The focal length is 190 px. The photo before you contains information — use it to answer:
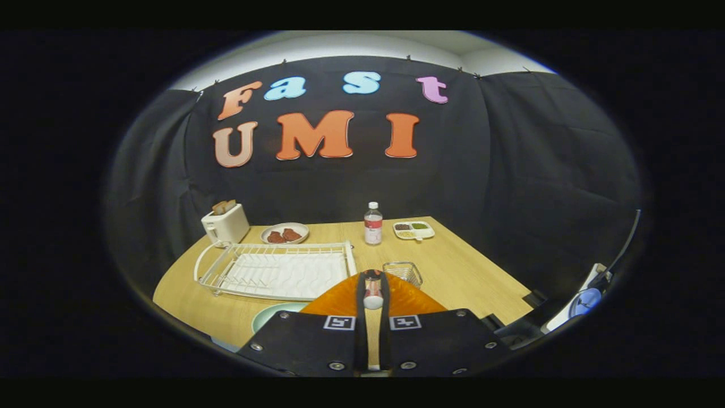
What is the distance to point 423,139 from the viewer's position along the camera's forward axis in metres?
0.809

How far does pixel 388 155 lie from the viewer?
824 mm

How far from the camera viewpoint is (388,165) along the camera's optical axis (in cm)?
84.3

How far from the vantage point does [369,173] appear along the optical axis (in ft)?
2.777

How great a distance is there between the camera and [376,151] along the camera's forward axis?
0.811 metres

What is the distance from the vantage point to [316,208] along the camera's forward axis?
0.881 metres

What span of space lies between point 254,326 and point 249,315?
0.223 ft

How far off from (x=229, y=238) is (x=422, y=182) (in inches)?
35.73

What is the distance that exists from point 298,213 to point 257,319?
671 mm

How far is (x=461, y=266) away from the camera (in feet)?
1.592

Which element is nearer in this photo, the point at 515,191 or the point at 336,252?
the point at 336,252

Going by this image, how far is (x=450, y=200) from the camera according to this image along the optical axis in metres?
0.915

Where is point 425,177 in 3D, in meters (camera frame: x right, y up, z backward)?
(0.289, 0.193, -0.881)

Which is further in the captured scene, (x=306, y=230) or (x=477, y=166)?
(x=477, y=166)

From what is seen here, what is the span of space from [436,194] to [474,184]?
0.751ft

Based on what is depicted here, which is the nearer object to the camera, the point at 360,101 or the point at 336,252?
the point at 336,252

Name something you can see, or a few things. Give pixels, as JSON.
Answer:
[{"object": "spoon", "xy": [372, 296]}]

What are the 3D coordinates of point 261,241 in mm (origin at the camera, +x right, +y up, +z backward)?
(-420, -136, -648)
